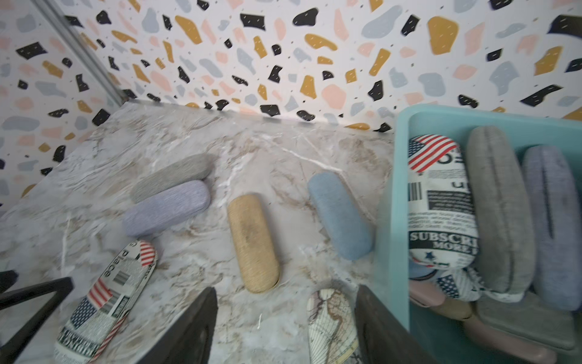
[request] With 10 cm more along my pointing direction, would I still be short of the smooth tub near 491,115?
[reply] Yes
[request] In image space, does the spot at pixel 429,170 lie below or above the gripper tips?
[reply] Above
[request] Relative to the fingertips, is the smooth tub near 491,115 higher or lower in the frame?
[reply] Higher
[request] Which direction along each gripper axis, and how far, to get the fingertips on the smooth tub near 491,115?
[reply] 23.7 cm right, 4.6 cm up, 18.4 cm forward
